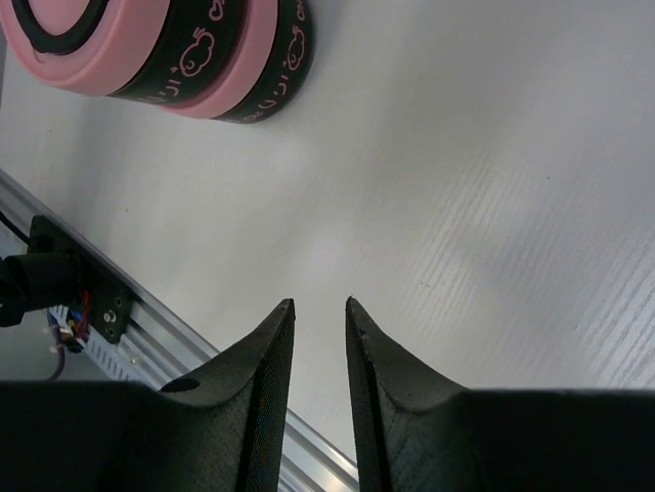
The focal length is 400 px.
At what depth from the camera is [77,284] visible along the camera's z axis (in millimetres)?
449

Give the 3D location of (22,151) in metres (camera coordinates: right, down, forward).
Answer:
(-0.397, -0.128, 0.514)

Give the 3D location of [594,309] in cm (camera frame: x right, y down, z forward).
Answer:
(14.9, 3.3, 22.2)

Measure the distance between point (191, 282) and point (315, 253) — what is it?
0.469ft

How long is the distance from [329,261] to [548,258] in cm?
14.7

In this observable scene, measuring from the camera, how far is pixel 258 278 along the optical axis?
1.119 feet

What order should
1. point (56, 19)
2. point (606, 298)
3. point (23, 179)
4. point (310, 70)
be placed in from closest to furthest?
1. point (56, 19)
2. point (606, 298)
3. point (310, 70)
4. point (23, 179)

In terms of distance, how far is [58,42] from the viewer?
0.635 feet

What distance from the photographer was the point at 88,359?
19.24 inches

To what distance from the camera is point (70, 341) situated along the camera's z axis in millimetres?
494

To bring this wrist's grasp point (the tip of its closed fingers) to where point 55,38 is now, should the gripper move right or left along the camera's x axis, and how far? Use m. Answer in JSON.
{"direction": "left", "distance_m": 0.130}

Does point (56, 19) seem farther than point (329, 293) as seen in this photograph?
No

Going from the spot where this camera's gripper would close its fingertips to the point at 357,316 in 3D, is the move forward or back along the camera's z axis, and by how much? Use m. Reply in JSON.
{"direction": "back", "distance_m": 0.026}

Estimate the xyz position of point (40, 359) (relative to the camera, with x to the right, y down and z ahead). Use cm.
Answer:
(-39.0, 14.9, 53.9)

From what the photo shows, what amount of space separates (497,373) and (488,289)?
5.4 centimetres

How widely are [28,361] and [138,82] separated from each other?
0.536 meters

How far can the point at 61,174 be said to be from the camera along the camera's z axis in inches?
18.64

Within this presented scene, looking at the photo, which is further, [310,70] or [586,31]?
[310,70]

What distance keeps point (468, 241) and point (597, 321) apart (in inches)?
3.26

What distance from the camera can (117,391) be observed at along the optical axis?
3.3 centimetres

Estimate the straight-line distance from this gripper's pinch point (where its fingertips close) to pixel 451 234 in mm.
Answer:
140

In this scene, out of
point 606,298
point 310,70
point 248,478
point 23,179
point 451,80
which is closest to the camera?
point 248,478

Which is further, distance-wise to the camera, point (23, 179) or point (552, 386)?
point (23, 179)

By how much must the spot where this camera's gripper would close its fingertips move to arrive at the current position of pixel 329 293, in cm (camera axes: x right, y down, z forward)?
(0.5, 1.4, 15.9)

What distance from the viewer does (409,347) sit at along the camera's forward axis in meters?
0.280

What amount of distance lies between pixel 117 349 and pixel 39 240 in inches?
6.88

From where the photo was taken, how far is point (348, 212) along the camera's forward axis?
0.958 feet
